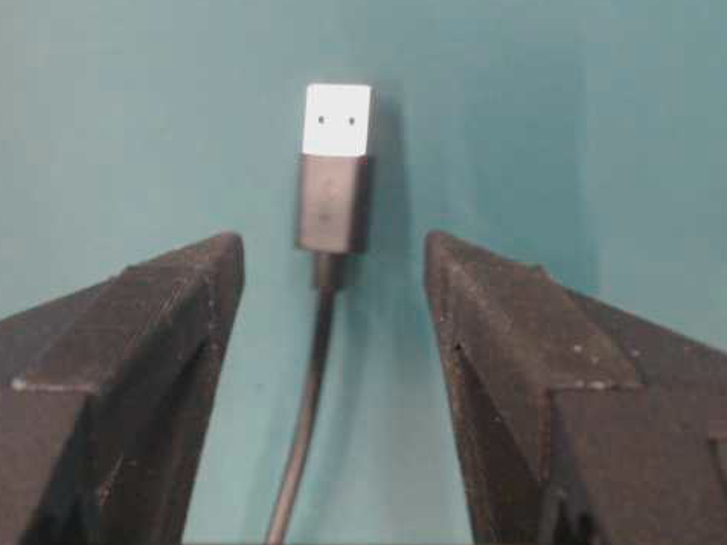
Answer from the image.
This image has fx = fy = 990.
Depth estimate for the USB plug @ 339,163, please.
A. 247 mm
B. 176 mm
B. 176 mm
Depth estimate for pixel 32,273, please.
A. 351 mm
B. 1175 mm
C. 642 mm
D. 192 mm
D. 192 mm
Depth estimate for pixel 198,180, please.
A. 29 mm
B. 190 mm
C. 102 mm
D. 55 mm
B. 190 mm
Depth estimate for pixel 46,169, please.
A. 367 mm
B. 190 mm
B. 190 mm
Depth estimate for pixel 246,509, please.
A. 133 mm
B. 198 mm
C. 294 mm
B. 198 mm
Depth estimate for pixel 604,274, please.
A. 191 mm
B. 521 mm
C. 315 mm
A. 191 mm
